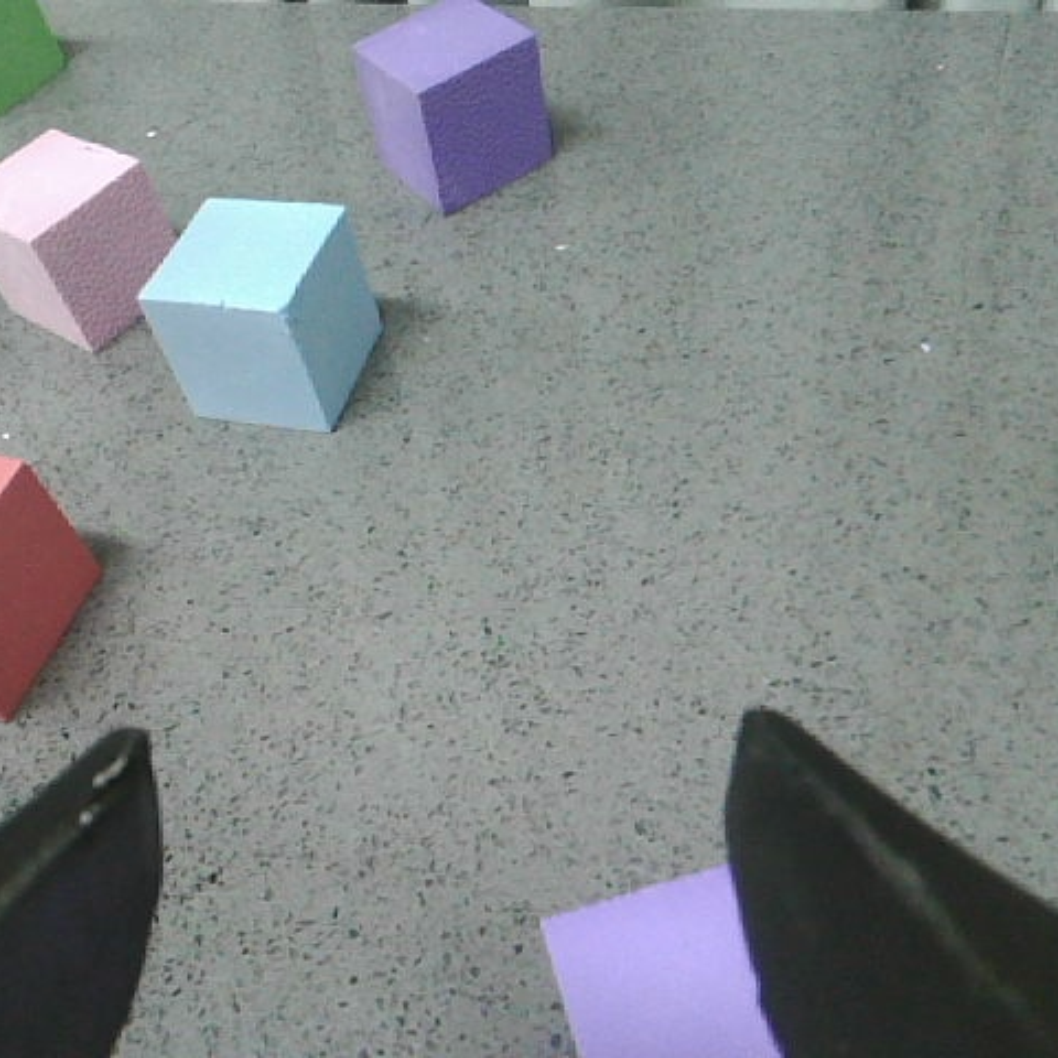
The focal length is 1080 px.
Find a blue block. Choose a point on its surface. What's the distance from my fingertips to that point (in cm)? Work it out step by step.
Where the fingertips would meet: pixel (466, 801), depth ~ 11.7 cm
Blue block: pixel (261, 307), depth ~ 36.9 cm
Ahead = object depth - fingertip depth = 36.9 - 11.7 = 25.2 cm
Right of the fingertips ~ -6.3 cm
Down from the fingertips ~ -9.8 cm
Distance = sqrt(ahead**2 + right**2 + down**2) = sqrt(25.2**2 + (-6.3)**2 + (-9.8)**2) = 27.8 cm
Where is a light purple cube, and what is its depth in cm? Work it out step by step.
Pixel: (452, 76)
Edge pixels: (377, 140), (539, 59)
Size in pixels = sqrt((539 - 377)**2 + (140 - 59)**2) = 181 px
Physical size ~ 8.2 cm
Distance from the camera = focal length * physical size / size in pixels = 1080 * 8.2 / 181 = 48.9 cm
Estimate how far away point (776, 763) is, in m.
0.101
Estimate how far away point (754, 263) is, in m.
0.430
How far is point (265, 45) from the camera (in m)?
0.623
